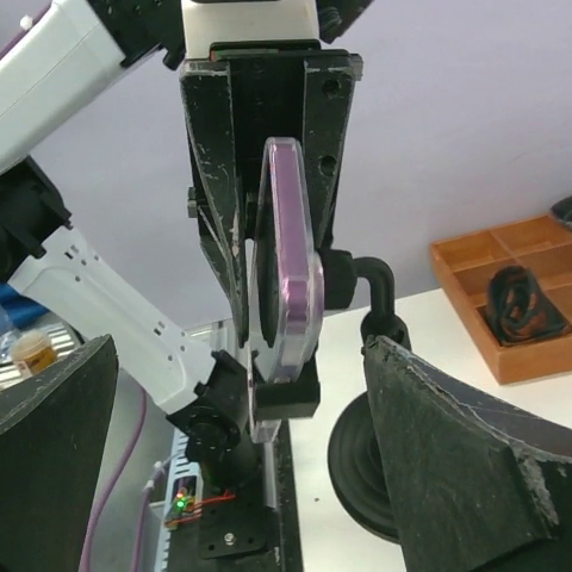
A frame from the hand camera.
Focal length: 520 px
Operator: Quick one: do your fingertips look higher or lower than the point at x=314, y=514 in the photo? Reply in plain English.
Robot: The fingertips are higher in the photo.
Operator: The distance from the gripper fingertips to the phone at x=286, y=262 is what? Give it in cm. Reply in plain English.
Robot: 2.8 cm from the fingertips.
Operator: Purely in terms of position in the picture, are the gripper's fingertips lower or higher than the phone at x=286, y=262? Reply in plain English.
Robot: In the picture, the gripper's fingertips appear lower than the phone at x=286, y=262.
